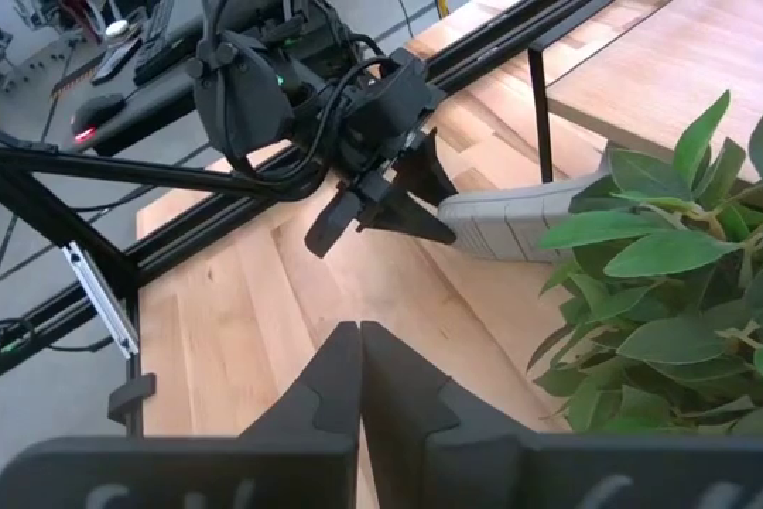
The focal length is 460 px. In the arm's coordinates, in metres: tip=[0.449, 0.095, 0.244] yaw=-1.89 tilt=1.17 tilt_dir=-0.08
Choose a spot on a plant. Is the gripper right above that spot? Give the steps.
Plant: at (660, 347)
Spot straight below the gripper: below the picture
Offset right in the picture ≈ 0.073 m
Offset up in the picture ≈ 0.023 m
Picture right, in the arm's axes = (cos(yaw), sin(yaw)) = (cos(-1.89), sin(-1.89)) = (-0.314, -0.949)
Picture up, in the arm's axes = (-sin(yaw), cos(yaw)) = (0.949, -0.314)
Move = offset right × picture right + offset up × picture up = 0.073 × (-0.314, -0.949) + 0.023 × (0.949, -0.314) = (-0.001, -0.076) m
New position = tip + move = (0.449, 0.095) + (-0.001, -0.076) = (0.448, 0.019) m
Length of the move = √((-0.001)² + (-0.076)²) = 0.076 m
Lined up (within 0.02 m)? 0.076 ≥ 0.02, so no
